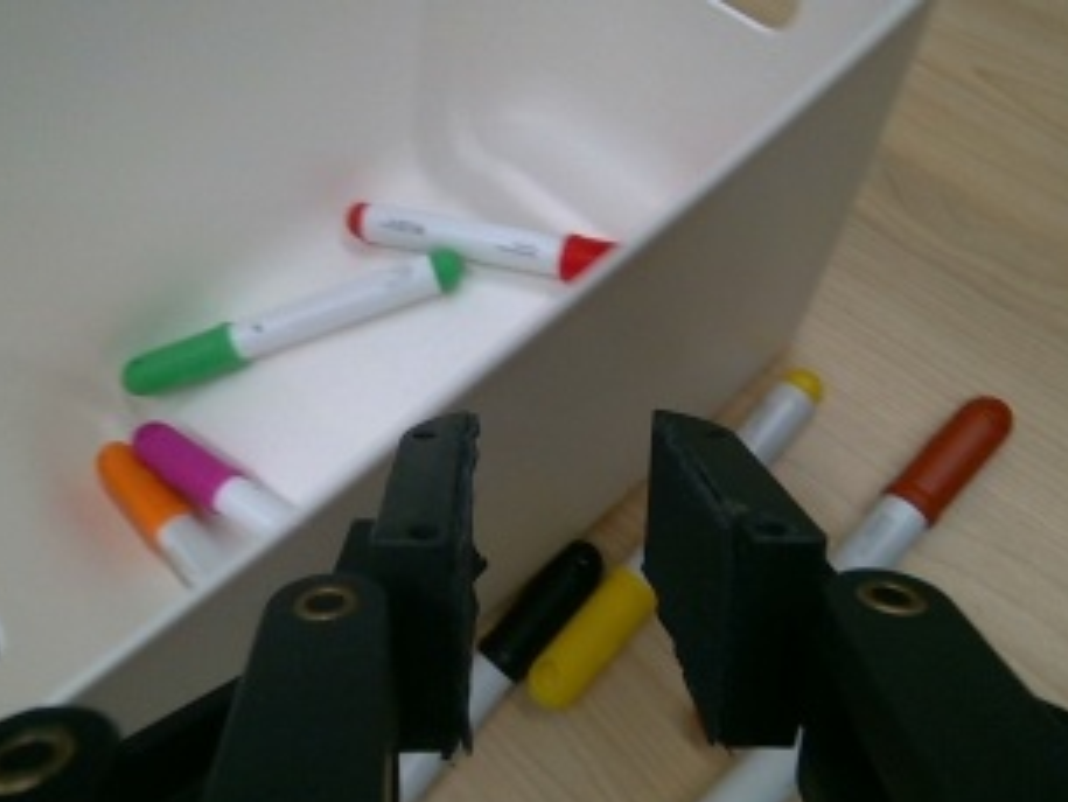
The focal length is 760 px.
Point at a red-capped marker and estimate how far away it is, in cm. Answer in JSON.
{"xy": [390, 225], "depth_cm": 28.6}
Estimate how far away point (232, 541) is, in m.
0.251
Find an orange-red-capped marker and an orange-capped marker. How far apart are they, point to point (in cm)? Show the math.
Orange-red-capped marker: pixel (968, 439), depth ≈ 22.9 cm
Orange-capped marker: pixel (159, 513), depth ≈ 25.3 cm
Difference across the image ≈ 25.7 cm
Depth difference = 25.3 - 22.9 = 2.4 cm
Straight-line distance = sqrt(difference across the image^2 + depth difference^2) = sqrt(25.7^2 + 2.4^2) = 25.8 cm
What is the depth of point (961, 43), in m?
0.302
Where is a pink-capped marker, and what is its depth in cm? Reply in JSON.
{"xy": [190, 467], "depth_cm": 25.6}
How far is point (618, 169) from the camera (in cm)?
28.6
